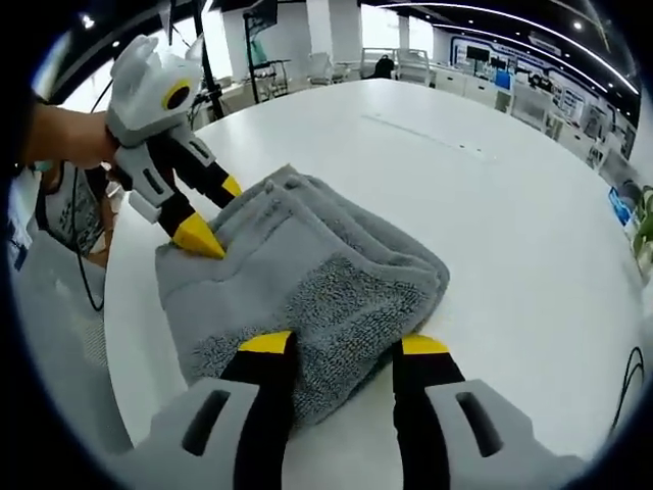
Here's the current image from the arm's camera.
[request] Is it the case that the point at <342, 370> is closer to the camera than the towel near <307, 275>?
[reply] yes
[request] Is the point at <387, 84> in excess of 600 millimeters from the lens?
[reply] yes
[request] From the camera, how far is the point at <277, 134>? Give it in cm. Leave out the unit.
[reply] 38.1
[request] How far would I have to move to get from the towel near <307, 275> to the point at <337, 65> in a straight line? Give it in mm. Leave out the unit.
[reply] 4002
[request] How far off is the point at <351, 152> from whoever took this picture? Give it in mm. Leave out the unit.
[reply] 296
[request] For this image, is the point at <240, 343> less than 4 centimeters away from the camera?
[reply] no
